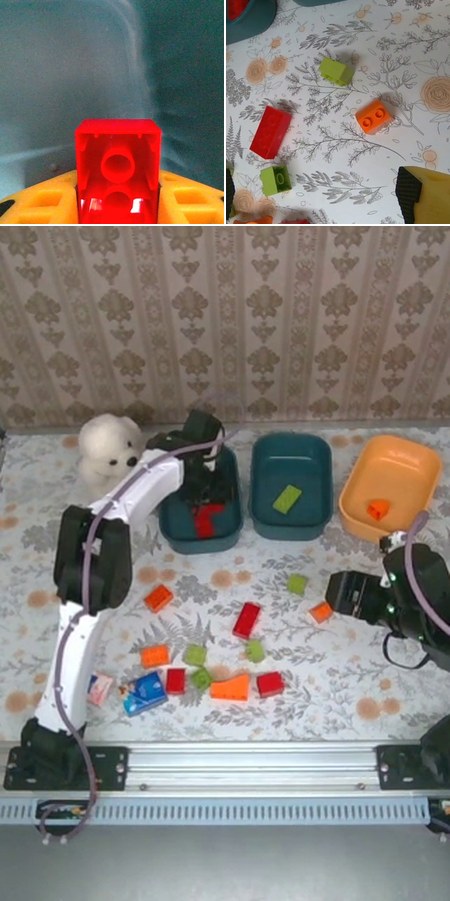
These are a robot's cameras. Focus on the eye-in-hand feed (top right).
Question: what's the forward distance to the orange lego at pixel (374, 116) from the fingertips along the gripper's axis
[centimetres] Just the number.
Answer: 14.3

Question: Which direction and how far sideways to align the fingertips with the orange lego at pixel (374, 116)? [centimetres] Just the number. Count right as positive.
Answer: 6.4

